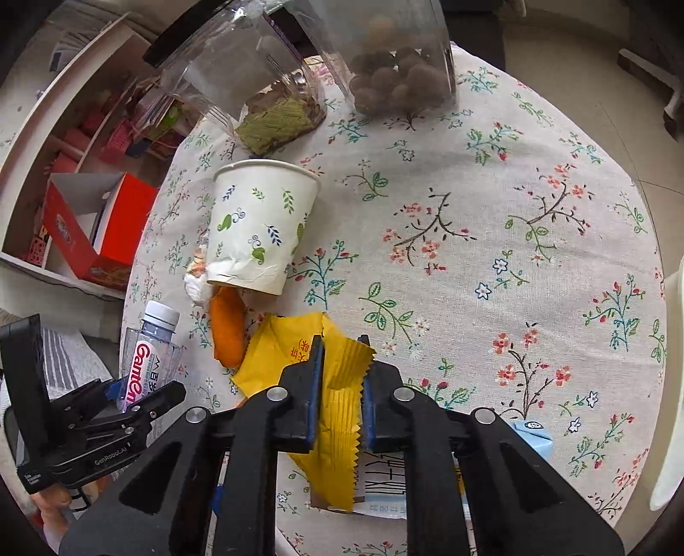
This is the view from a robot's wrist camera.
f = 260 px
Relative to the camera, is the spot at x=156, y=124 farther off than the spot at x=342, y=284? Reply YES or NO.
YES

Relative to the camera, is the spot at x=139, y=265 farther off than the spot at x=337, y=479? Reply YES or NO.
YES

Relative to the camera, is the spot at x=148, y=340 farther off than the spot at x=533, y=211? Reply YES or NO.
YES

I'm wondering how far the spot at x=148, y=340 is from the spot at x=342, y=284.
Approximately 15.1cm.

